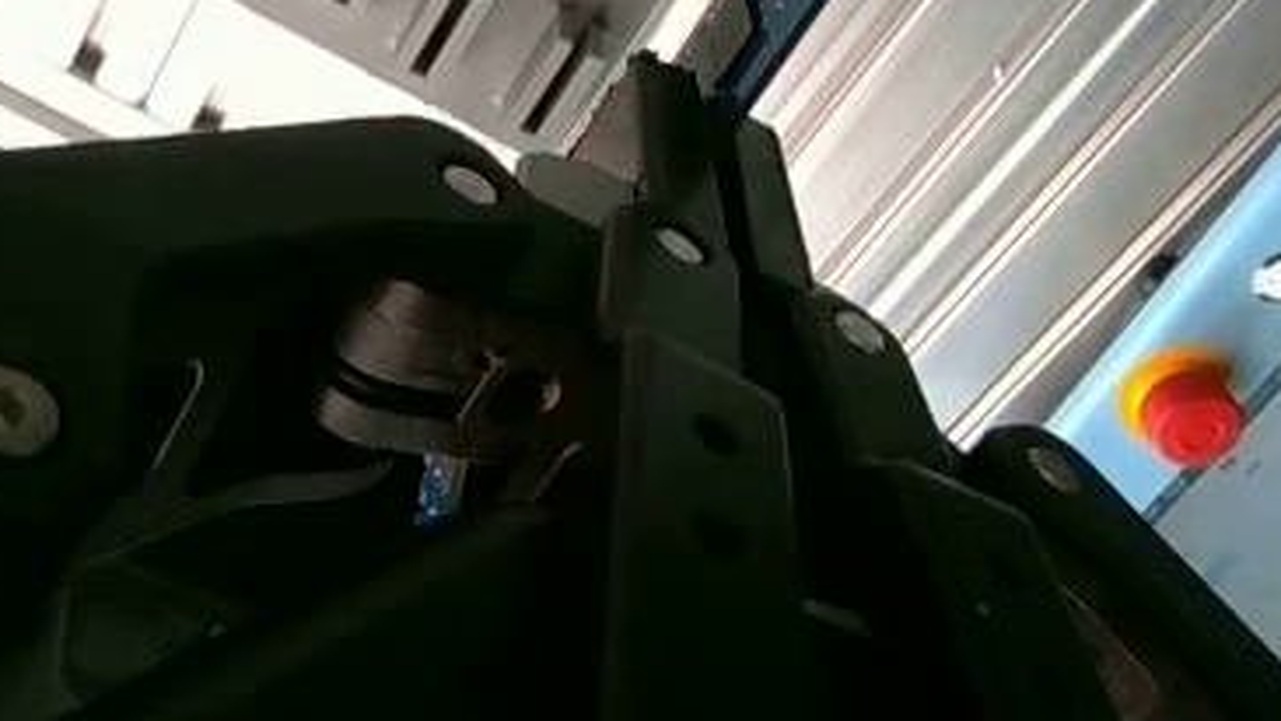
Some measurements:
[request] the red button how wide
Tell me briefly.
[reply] Roughly 2.6 cm.
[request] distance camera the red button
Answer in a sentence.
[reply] That's 42.0 cm.
